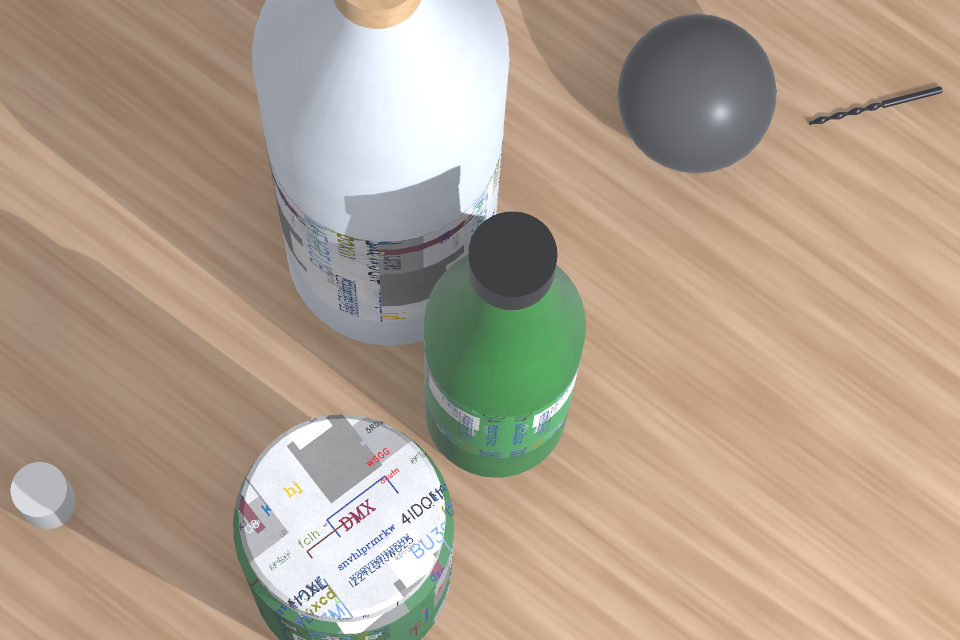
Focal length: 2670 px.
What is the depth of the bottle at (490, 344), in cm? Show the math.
True size ~ 5.8 cm
Edge pixels: (424, 344), (583, 344)
Apparent size = 583 - 424 = 159 px
Depth = focal length * true size / apparent size = 2670 * 5.8 / 159 = 97.4 cm
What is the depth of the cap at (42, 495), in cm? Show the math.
True size ~ 3.0 cm
Edge pixels: (24, 467), (62, 524)
Apparent size = sqrt((62 - 24)**2 + (524 - 467)**2) = 69 px
Depth = focal length * true size / apparent size = 2670 * 3.0 / 69 = 116.1 cm
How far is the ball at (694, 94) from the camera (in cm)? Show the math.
True size ~ 6.6 cm
Edge pixels: (640, 149), (753, 37)
Apparent size = sqrt((753 - 640)**2 + (149 - 37)**2) = 159 px
Depth = focal length * true size / apparent size = 2670 * 6.6 / 159 = 110.8 cm
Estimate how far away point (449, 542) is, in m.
0.996
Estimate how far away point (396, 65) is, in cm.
86.4
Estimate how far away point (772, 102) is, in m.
1.107
